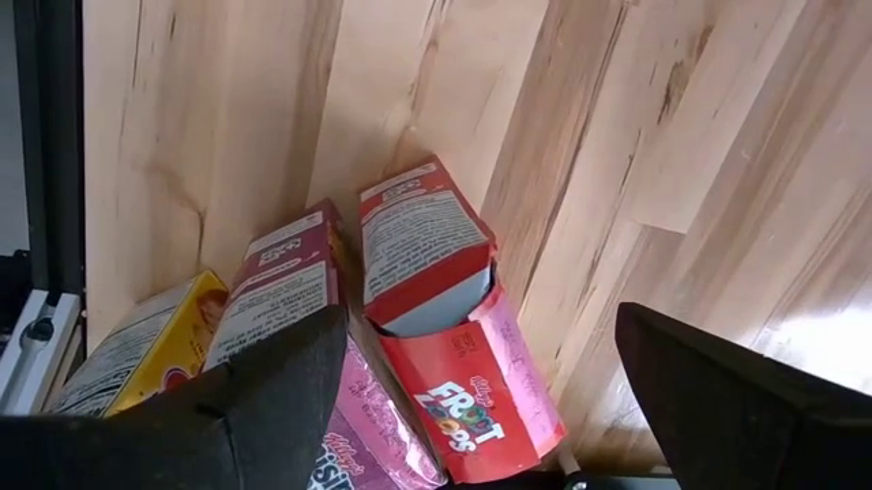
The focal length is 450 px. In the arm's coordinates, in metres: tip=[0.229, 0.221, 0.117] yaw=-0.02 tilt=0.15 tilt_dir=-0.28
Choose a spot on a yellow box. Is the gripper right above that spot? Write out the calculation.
Yellow box: pixel (143, 346)
Where the gripper would land: (485, 311)
Error right in the picture ≈ -0.119 m
Error up in the picture ≈ -0.043 m
Picture right, in the arm's axes = (cos(yaw), sin(yaw)) = (cos(-0.02), sin(-0.02)) = (1.000, -0.020)
Picture up, in the arm's axes = (-sin(yaw), cos(yaw)) = (0.020, 1.000)
Move = error right × picture right + error up × picture up = -0.119 × (1.000, -0.020) + (-0.043) × (0.020, 1.000) = (-0.120, -0.041) m
Target = tip + move = (0.229, 0.221) + (-0.120, -0.041) = (0.109, 0.180) m
Distance to move = √((-0.120)² + (-0.041)²) = 0.127 m
Lined up (within 0.02 m)? 0.127 ≥ 0.02, so no
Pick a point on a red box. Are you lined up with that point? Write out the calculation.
Red box: pixel (443, 327)
Where the gripper would land: (485, 311)
Error right in the picture ≈ -0.011 m
Error up in the picture ≈ -0.003 m
Picture right, in the arm's axes = (cos(yaw), sin(yaw)) = (cos(-0.02), sin(-0.02)) = (1.000, -0.020)
Picture up, in the arm's axes = (-sin(yaw), cos(yaw)) = (0.020, 1.000)
Move = error right × picture right + error up × picture up = -0.011 × (1.000, -0.020) + (-0.003) × (0.020, 1.000) = (-0.011, -0.003) m
Target = tip + move = (0.229, 0.221) + (-0.011, -0.003) = (0.218, 0.218) m
Distance to move = √((-0.011)² + (-0.003)²) = 0.011 m
Lined up (within 0.02 m)? 0.011 < 0.02, so yes
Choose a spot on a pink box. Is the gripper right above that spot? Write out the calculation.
Pink box: pixel (294, 294)
Where the gripper would land: (485, 311)
Error right in the picture ≈ -0.053 m
Error up in the picture ≈ -0.008 m (measured in the arm's xy plane; from this camera angle, the point appears above the landing spot)
Picture right, in the arm's axes = (cos(yaw), sin(yaw)) = (cos(-0.02), sin(-0.02)) = (1.000, -0.020)
Picture up, in the arm's axes = (-sin(yaw), cos(yaw)) = (0.020, 1.000)
Move = error right × picture right + error up × picture up = -0.053 × (1.000, -0.020) + (-0.008) × (0.020, 1.000) = (-0.053, -0.007) m
Target = tip + move = (0.229, 0.221) + (-0.053, -0.007) = (0.176, 0.214) m
Distance to move = √((-0.053)² + (-0.007)²) = 0.053 m
Lined up (within 0.02 m)? 0.053 ≥ 0.02, so no
